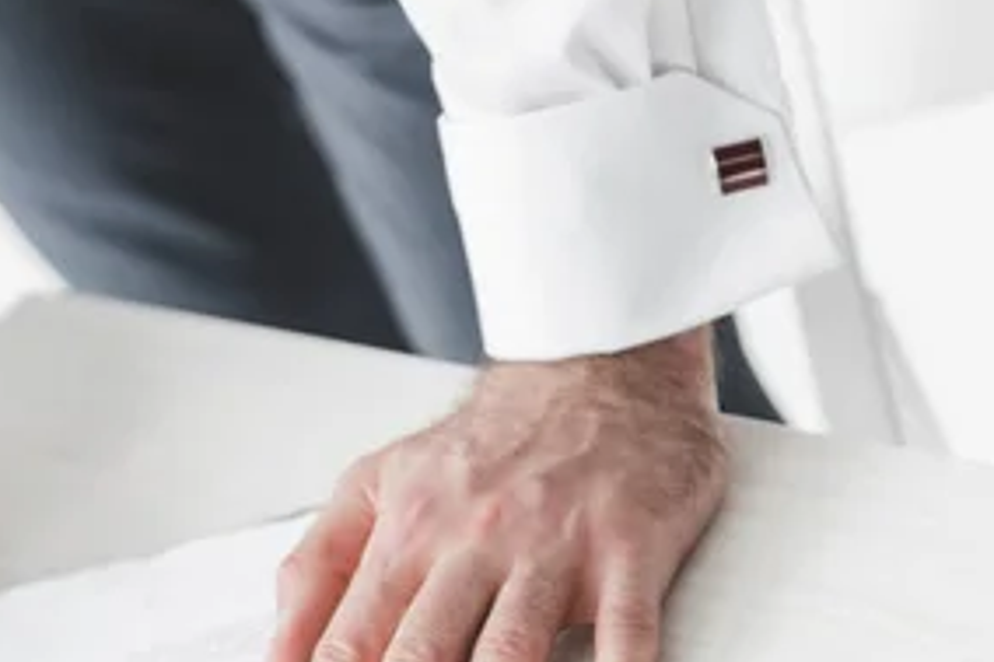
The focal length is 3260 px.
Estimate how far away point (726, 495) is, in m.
0.991
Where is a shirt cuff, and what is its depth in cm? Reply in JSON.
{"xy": [628, 215], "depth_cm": 102.9}
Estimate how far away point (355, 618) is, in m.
0.980
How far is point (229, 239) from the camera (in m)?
1.385
